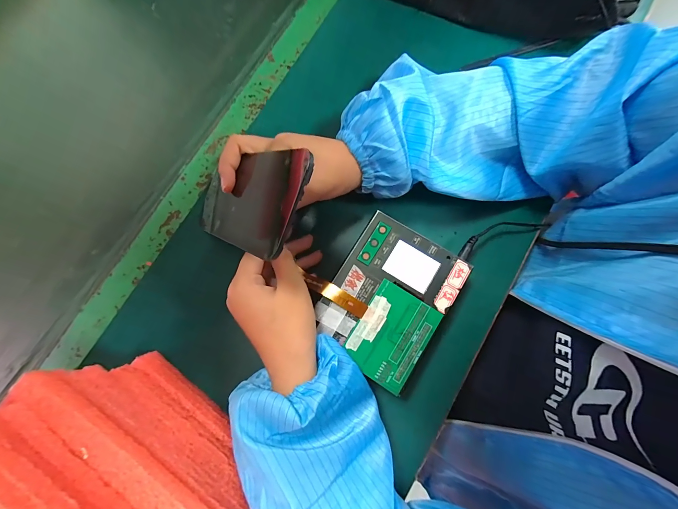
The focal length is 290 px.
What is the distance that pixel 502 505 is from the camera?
263mm

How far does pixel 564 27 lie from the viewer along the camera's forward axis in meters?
0.30

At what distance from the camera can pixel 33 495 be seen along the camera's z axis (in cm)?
12.7

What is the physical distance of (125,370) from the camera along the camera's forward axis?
0.768 ft

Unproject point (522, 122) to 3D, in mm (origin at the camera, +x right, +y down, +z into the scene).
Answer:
(152, -109, 242)

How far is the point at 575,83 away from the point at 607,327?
0.609ft

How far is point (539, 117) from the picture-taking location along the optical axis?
237 millimetres

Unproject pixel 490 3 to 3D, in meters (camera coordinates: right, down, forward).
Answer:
(0.157, -0.261, 0.304)

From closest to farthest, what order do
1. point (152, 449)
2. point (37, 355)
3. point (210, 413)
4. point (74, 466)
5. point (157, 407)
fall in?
point (74, 466), point (152, 449), point (157, 407), point (210, 413), point (37, 355)

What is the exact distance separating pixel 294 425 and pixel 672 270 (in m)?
0.24

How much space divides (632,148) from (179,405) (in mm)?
390

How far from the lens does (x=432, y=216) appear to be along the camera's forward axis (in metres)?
0.29

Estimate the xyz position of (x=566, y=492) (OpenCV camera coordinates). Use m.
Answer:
(0.146, 0.153, 0.187)

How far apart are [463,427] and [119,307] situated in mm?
360

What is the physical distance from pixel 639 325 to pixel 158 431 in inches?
12.40

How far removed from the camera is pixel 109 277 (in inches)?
11.44

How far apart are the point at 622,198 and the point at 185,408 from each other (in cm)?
37.2

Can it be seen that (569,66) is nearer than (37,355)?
Yes

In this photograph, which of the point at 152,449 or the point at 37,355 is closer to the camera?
the point at 152,449

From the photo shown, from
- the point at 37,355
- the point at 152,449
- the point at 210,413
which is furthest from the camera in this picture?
the point at 37,355

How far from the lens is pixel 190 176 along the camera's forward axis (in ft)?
1.00

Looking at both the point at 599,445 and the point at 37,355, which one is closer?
the point at 599,445

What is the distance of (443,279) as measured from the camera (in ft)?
0.81
